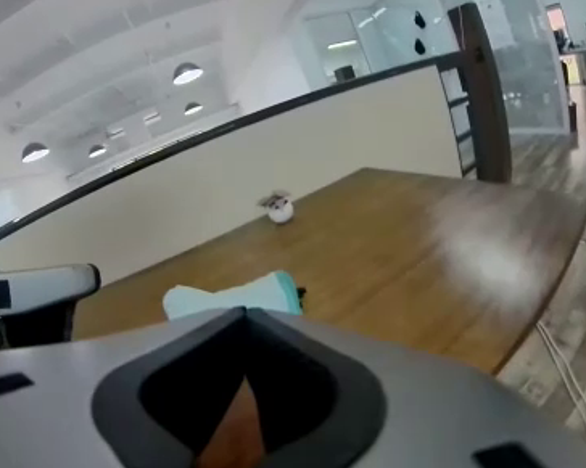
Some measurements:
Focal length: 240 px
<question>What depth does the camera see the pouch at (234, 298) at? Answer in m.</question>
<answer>The pouch at (234, 298) lies at roughly 0.334 meters from the camera.</answer>
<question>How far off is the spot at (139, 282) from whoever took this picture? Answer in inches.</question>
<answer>Measured from the camera, the spot at (139, 282) is 21.4 inches away.</answer>
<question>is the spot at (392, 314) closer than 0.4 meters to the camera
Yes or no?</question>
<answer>Yes.</answer>
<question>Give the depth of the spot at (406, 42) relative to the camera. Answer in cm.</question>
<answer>From the lens, the spot at (406, 42) is about 280.0 centimeters away.</answer>
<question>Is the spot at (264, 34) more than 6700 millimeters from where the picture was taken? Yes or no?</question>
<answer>No.</answer>
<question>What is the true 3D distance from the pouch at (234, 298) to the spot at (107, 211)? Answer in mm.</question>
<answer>The distance of the pouch at (234, 298) from the spot at (107, 211) is about 466 millimeters.</answer>
